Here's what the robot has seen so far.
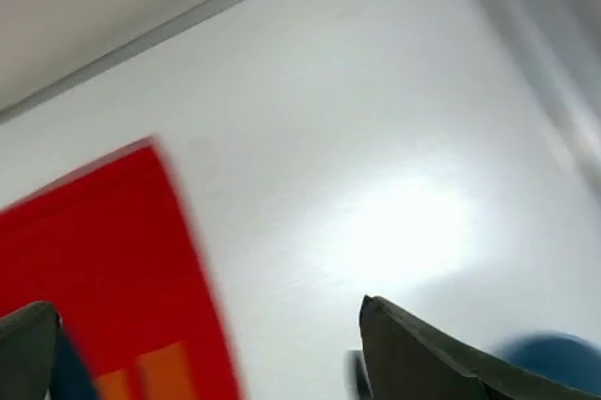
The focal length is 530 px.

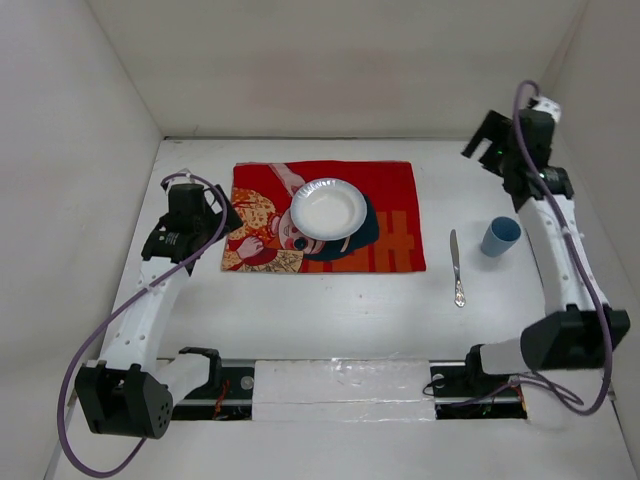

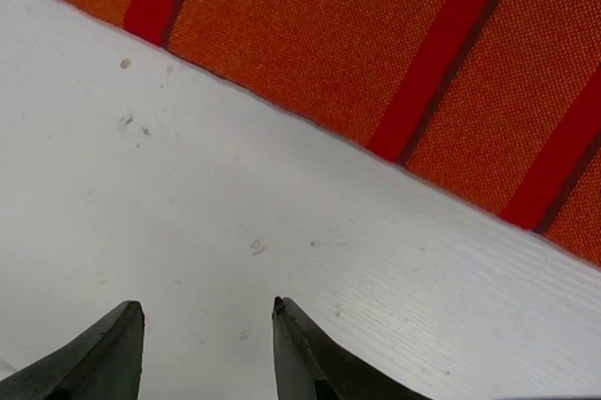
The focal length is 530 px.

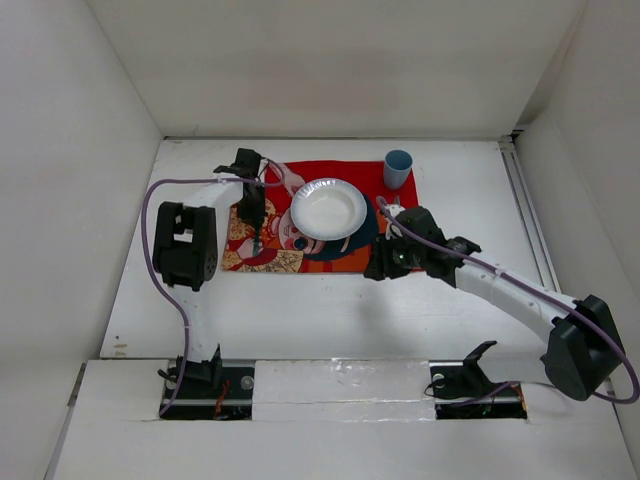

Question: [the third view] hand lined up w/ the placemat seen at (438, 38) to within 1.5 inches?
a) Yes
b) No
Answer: b) No

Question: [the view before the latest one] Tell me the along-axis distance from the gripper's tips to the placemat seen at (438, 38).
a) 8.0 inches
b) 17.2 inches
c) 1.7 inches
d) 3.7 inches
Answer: d) 3.7 inches

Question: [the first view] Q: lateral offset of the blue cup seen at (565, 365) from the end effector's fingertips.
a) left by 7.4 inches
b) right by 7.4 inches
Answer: b) right by 7.4 inches

